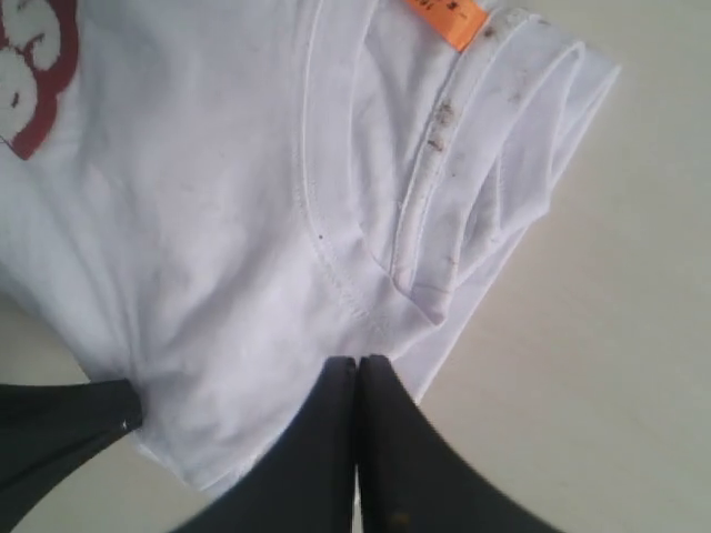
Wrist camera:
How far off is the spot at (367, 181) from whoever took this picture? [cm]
22.3
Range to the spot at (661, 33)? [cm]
18.3
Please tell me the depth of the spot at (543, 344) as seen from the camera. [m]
0.217
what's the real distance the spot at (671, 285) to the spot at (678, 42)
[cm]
8.3
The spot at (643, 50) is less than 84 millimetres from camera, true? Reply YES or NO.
NO.
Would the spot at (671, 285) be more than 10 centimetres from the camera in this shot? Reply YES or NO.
YES.
